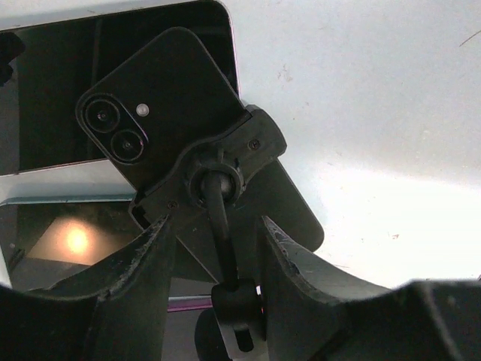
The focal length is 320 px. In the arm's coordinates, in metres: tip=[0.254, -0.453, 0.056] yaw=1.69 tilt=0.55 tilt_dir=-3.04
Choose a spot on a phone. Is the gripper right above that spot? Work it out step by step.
Phone: at (164, 103)
Going straight down, the gripper lands at: (212, 219)
Gap right in the image ~ -0.023 m
Gap up in the image ~ 0.049 m
Image right, in the arm's axes = (cos(yaw), sin(yaw)) = (cos(1.69), sin(1.69)) = (-0.119, 0.993)
Image up, in the arm's axes = (-sin(yaw), cos(yaw)) = (-0.993, -0.119)
Move = gap right * image right + gap up * image up = -0.023 * (-0.119, 0.993) + 0.049 * (-0.993, -0.119) = (-0.046, -0.029) m
Goal = tip + move = (0.254, -0.453) + (-0.046, -0.029) = (0.208, -0.482) m
Length of the move = sqrt((-0.046)**2 + (-0.029)**2) = 0.054 m
Lined up (within 0.02 m)? 0.054 >= 0.02, so no
